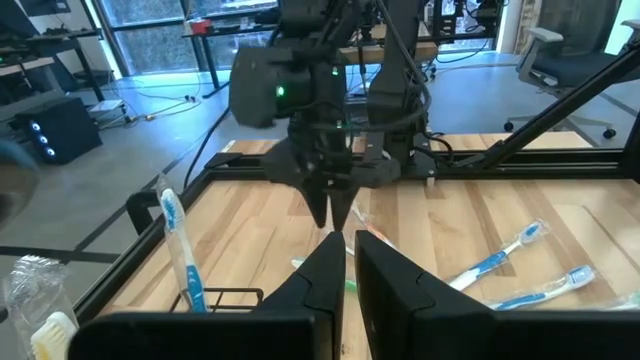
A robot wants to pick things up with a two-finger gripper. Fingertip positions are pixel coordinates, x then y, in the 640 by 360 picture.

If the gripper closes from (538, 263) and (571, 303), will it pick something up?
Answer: No

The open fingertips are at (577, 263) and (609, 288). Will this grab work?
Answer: No

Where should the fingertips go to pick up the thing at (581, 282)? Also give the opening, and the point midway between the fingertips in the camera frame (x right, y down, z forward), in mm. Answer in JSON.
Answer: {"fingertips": [[557, 268], [592, 294]], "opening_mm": 39, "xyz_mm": [278, 108, 353]}

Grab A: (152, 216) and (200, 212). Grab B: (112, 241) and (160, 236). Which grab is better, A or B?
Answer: A

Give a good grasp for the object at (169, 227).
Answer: [[152, 223], [199, 215]]

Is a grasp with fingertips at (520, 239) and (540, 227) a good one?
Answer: No

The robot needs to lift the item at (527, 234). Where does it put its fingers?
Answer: [[516, 226], [546, 240]]

